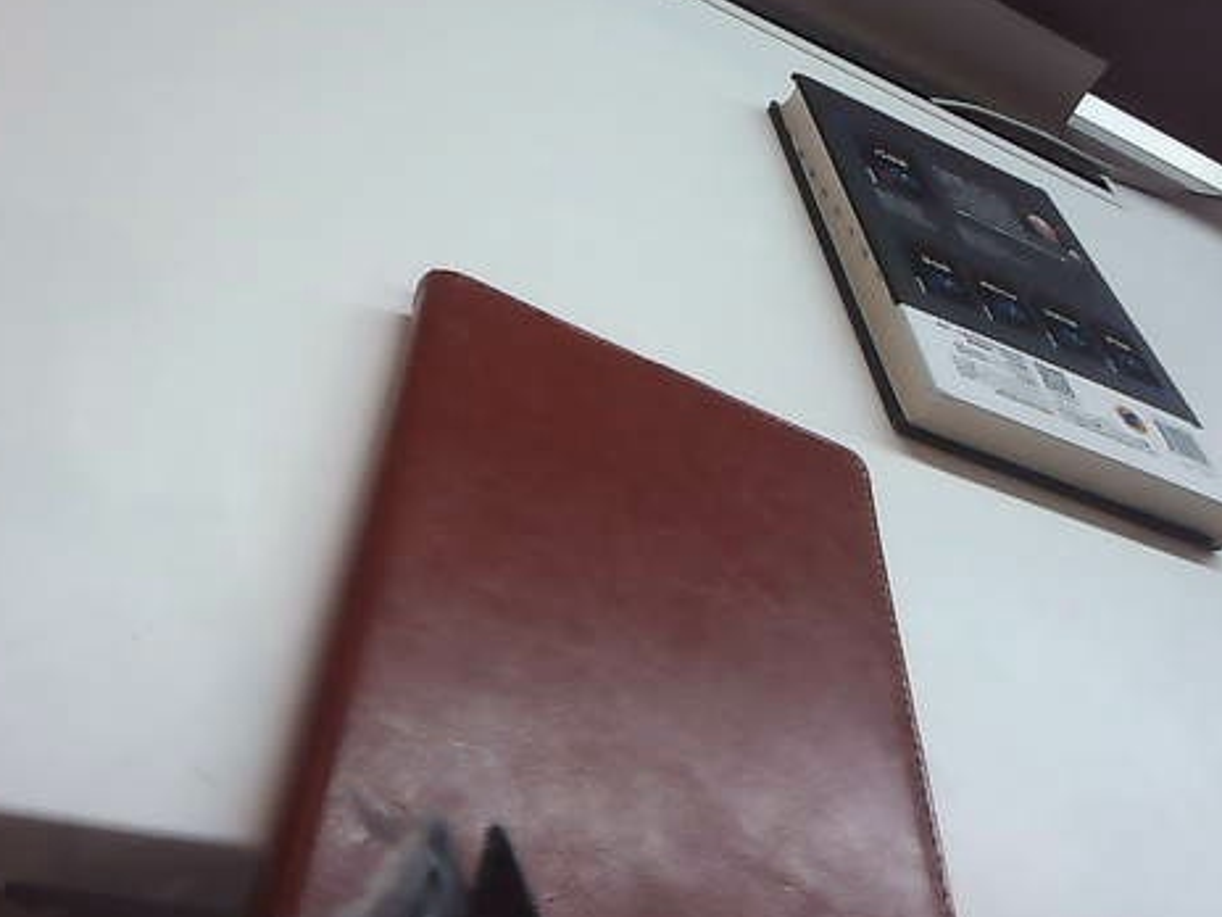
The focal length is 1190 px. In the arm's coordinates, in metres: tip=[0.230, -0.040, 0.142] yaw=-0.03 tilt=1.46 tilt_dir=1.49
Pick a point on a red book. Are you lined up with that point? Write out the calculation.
Red book: pixel (620, 704)
Where the gripper would land, going straight down: below the picture
Error right in the picture ≈ 0.068 m
Error up in the picture ≈ 0.113 m
Picture right, in the arm's axes = (cos(yaw), sin(yaw)) = (cos(-0.03), sin(-0.03)) = (1.000, -0.030)
Picture up, in the arm's axes = (-sin(yaw), cos(yaw)) = (0.030, 1.000)
Move = error right × picture right + error up × picture up = 0.068 × (1.000, -0.030) + 0.113 × (0.030, 1.000) = (0.071, 0.111) m
New position = tip + move = (0.230, -0.040) + (0.071, 0.111) = (0.301, 0.071) m
Length of the move = √(0.071² + 0.111²) = 0.132 m
Lined up (within 0.02 m)? 0.132 ≥ 0.02, so no
